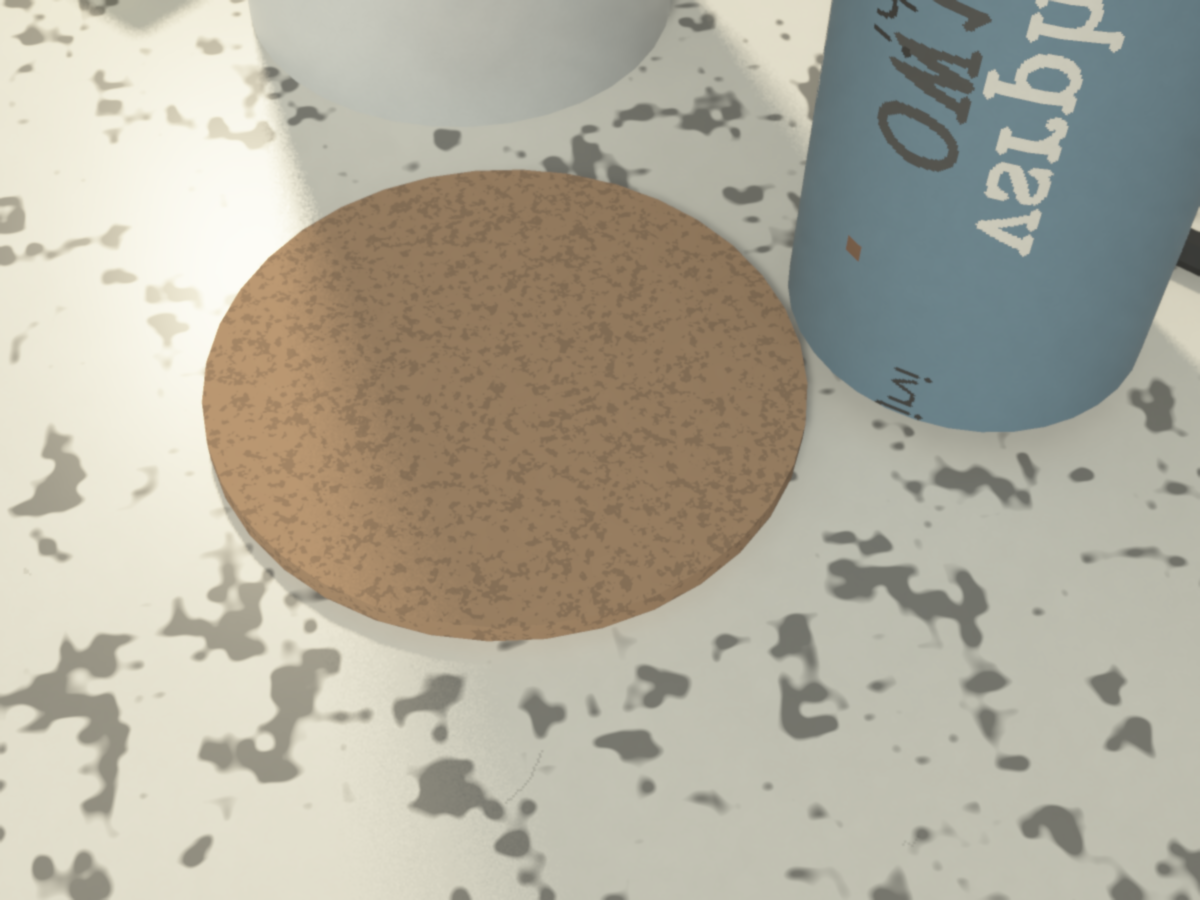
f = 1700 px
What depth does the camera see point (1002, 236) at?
24.3 centimeters
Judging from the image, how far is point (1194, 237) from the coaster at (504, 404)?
12.8 centimeters
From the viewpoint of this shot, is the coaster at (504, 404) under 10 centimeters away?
nope
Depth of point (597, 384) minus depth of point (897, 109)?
4.5 centimeters
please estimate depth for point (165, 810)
23.8 centimeters
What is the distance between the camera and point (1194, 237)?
30.5 centimeters
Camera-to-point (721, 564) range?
26.5 centimeters
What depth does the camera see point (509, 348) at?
28.8 centimeters
